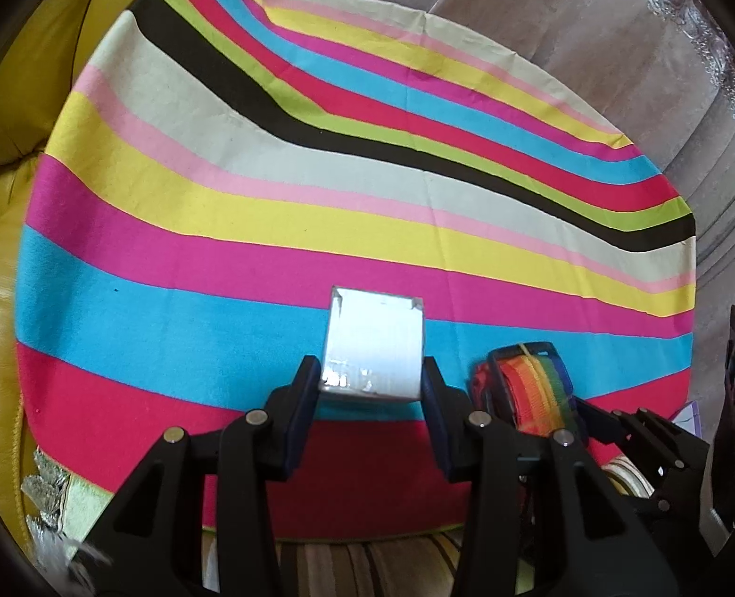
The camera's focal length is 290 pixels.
Checking pixel (241,202) against pixel (142,208), the farther from the camera turns out to be pixel (241,202).
From the camera's viewpoint, the farther of pixel (142,261) and the bright striped cloth at (223,214) is the bright striped cloth at (223,214).
Measured from the camera, pixel (237,234) sits behind pixel (248,448) by 10.8cm.
